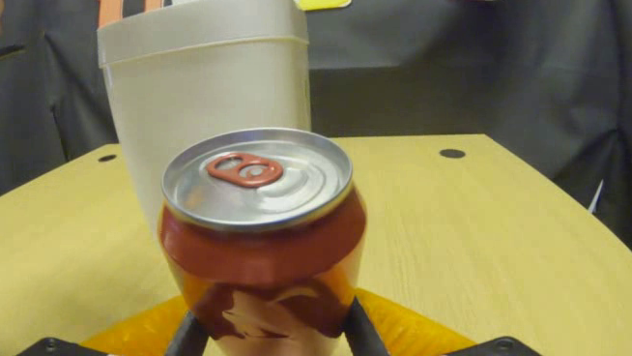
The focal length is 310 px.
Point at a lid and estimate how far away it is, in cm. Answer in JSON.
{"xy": [257, 179], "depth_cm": 8.6}
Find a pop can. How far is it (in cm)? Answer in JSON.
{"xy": [261, 230], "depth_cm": 7.3}
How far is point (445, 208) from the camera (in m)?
0.377
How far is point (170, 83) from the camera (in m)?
0.252
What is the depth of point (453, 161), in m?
0.524
